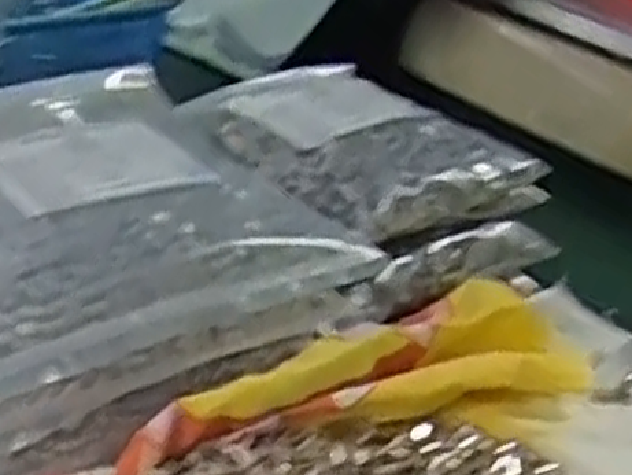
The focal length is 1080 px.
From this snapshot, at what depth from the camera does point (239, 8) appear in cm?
93.9

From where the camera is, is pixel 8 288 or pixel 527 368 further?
pixel 527 368

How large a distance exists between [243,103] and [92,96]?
81 mm

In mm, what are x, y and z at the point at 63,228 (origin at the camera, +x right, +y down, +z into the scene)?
(-102, -4, 436)

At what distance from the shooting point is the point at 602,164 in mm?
779

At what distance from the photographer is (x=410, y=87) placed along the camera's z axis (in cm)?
89.5

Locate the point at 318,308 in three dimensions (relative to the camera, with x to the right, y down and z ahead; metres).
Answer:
(0.001, 0.032, 0.496)

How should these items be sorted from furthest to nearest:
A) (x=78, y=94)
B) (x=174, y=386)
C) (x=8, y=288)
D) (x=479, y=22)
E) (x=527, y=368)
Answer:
(x=479, y=22), (x=78, y=94), (x=527, y=368), (x=174, y=386), (x=8, y=288)

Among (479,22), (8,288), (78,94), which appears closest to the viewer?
(8,288)

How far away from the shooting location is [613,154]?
0.768 m

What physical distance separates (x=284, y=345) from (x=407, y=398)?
66 mm

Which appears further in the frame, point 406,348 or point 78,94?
point 78,94

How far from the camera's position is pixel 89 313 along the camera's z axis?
0.413m

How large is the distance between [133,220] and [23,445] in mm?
101

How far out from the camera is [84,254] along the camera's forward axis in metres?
0.428

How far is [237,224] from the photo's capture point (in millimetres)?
481

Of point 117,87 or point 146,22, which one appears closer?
point 117,87

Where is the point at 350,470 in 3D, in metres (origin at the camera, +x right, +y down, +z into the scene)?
(0.015, 0.099, 0.457)

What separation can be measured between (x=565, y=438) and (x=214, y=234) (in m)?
0.195

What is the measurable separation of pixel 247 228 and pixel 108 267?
7.9 cm

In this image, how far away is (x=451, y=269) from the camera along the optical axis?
565 mm

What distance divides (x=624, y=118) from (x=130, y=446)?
45.9cm

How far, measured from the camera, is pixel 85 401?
435 mm
